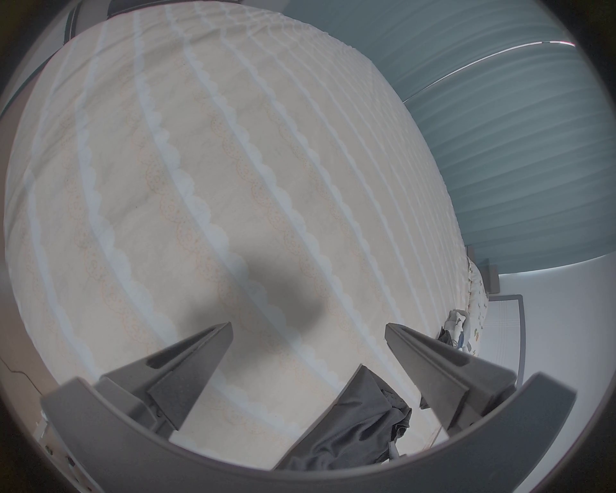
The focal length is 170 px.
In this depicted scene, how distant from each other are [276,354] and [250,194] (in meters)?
0.153

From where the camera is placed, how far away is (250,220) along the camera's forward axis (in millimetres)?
145

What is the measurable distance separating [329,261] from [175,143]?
7.82 inches

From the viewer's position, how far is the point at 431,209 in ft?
1.553

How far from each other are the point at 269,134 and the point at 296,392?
0.288 m

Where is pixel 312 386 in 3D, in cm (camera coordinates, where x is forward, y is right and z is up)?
(15.2, 0.5, -15.6)

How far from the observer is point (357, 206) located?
233 millimetres

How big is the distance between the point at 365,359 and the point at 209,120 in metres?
0.353

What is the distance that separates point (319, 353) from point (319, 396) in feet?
0.194

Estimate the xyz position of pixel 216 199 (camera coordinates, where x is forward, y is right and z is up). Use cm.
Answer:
(13.0, -7.9, 4.1)

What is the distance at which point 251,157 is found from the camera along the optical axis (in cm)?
15.4

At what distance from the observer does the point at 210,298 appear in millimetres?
117

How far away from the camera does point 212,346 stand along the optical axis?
6.7 centimetres

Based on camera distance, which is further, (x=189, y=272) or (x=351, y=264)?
(x=351, y=264)

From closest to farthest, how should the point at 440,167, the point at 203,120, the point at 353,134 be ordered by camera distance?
the point at 203,120
the point at 353,134
the point at 440,167

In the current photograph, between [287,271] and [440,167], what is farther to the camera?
[440,167]

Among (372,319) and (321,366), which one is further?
(372,319)

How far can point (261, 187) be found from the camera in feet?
0.511

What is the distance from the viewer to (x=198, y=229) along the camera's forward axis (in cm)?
12.0

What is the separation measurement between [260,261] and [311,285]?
0.059 m

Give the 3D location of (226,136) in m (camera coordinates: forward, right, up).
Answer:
(0.140, -0.082, 0.113)

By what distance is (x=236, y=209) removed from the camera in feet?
0.458

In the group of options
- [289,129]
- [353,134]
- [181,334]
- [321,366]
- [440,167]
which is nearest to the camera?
[181,334]
